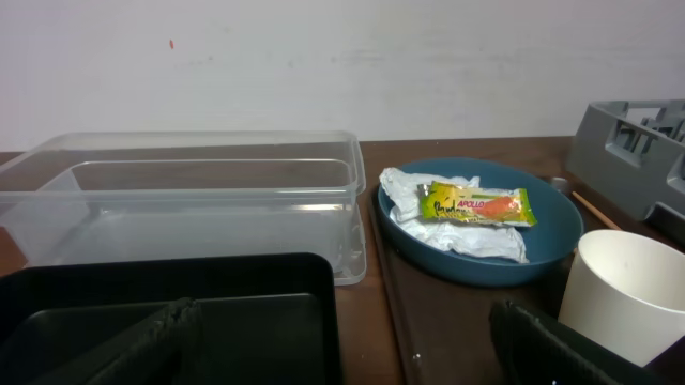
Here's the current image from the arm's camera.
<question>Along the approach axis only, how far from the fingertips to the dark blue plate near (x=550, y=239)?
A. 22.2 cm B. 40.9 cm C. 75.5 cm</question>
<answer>A. 22.2 cm</answer>
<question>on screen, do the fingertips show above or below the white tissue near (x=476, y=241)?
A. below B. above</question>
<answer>A. below</answer>
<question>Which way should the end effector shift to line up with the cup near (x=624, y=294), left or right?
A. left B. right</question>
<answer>B. right</answer>
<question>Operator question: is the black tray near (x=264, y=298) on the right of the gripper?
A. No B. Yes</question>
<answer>A. No</answer>
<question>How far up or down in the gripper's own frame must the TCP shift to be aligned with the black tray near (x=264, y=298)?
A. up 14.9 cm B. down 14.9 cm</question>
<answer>B. down 14.9 cm</answer>
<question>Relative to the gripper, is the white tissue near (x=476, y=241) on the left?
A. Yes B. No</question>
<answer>B. No</answer>
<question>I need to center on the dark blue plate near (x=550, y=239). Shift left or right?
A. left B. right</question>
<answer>B. right</answer>
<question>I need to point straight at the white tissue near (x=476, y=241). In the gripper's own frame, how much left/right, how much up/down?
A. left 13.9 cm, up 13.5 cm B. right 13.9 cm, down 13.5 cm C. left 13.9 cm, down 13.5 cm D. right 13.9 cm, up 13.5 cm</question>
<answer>B. right 13.9 cm, down 13.5 cm</answer>
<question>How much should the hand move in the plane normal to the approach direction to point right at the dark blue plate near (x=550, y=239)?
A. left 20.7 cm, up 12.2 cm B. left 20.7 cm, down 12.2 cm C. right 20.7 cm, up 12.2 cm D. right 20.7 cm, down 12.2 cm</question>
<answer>D. right 20.7 cm, down 12.2 cm</answer>
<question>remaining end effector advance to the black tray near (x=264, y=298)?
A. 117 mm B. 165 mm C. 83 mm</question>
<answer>B. 165 mm</answer>
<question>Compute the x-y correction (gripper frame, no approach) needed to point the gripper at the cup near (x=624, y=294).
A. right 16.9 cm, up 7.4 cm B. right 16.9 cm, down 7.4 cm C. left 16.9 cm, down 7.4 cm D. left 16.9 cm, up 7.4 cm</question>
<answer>B. right 16.9 cm, down 7.4 cm</answer>
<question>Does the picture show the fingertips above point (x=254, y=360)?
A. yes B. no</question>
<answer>A. yes</answer>
